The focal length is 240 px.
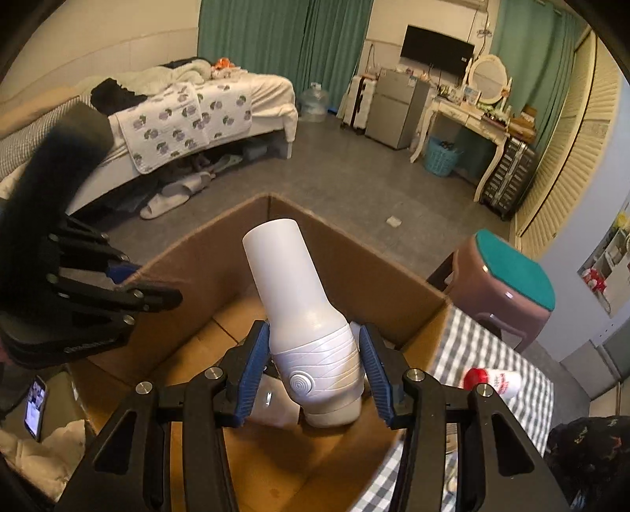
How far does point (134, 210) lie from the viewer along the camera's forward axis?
1.088m

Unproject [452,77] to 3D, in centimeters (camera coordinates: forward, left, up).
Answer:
(159.0, -138.4, 187.3)

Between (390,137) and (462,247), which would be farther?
(390,137)

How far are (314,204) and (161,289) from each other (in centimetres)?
121.4

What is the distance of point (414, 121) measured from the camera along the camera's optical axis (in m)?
2.061

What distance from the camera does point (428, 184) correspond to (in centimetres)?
178.5

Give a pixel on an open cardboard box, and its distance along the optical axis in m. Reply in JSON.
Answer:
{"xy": [354, 272], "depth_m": 0.201}

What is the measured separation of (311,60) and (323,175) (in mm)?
2511

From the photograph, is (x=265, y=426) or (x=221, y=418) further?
(x=265, y=426)

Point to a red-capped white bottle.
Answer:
(492, 382)

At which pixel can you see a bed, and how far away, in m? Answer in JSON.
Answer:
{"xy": [176, 114], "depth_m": 0.855}

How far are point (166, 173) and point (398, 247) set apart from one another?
1.450 meters

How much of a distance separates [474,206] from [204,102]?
2.115 metres

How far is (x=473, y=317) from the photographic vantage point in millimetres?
478

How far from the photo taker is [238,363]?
3.28 inches

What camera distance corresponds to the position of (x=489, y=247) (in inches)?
19.31

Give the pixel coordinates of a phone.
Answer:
[35, 408]

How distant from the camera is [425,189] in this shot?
1.706 metres

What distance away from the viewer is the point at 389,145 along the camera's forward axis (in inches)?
88.76

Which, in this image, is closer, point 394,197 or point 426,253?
point 426,253

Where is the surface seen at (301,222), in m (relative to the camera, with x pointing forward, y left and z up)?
(0.207, 0.011, 0.036)
